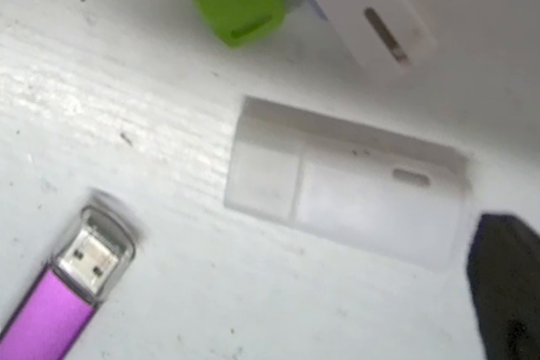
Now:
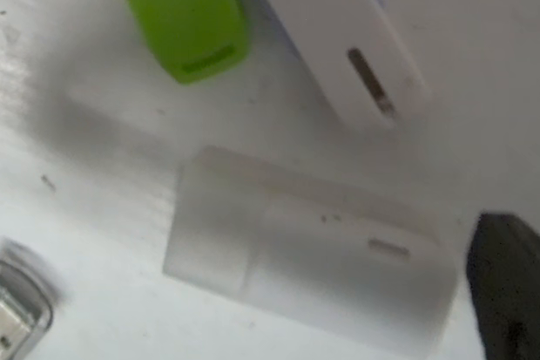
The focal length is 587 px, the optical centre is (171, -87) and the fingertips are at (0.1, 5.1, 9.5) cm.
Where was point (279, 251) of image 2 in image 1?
[319, 185]
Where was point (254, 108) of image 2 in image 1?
[293, 65]
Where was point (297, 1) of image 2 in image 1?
out of view
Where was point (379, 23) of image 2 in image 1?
out of view
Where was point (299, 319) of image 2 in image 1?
[340, 242]
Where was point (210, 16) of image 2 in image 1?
out of view
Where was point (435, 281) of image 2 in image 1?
[453, 202]
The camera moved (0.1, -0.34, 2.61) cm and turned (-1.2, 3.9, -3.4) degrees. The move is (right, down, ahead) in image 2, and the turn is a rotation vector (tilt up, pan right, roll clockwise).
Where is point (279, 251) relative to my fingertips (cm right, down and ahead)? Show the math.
Match in image 1: (319, 185)
Lens distortion: small
Corrected for the turn = (319, 185) rotated by (1.2, -3.9, 3.4) degrees = (260, 174)
Disparity in y = 174 − 251 = -77 px
Pixels from centre = 174 − (-87) = 261 px
Depth = (focal length × move down − pixels from centre × move ahead) / disparity = (587 × (-0.34) − 261 × 2.61) / (-77) = (-199.58 − 681.21) / (-77) = -880.79 / (-77) = 11.4 cm
Right of the camera ≈ 2.1 cm
Down from the camera ≈ 6.1 cm
From the fingertips = (right, down, depth) − fingertips = (2.1, 6.1, 11.4) − (0.1, 5.1, 9.5) = (2.0, 1.0, 1.9) cm
If I closed now, would that point be between the fingertips? maybe
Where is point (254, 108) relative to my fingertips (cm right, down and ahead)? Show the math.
Match in image 1: (293, 65)
Lens distortion: small
Corrected for the turn = (293, 65) rotated by (1.2, -3.9, 3.4) degrees = (243, 56)
Disparity in y = 56 − 108 = -52 px
Pixels from centre = 56 − (-87) = 143 px
Depth = (focal length × move down − pixels from centre × move ahead) / disparity = (587 × (-0.34) − 143 × 2.61) / (-52) = (-199.58 − 373.23) / (-52) = -572.81 / (-52) = 11.0 cm
Right of the camera ≈ 1.6 cm
Down from the camera ≈ 3.4 cm
From the fingertips = (right, down, depth) − fingertips = (1.6, 3.4, 11.0) − (0.1, 5.1, 9.5) = (1.5, -1.7, 1.5) cm
If I closed now, would that point be between the fingertips? no
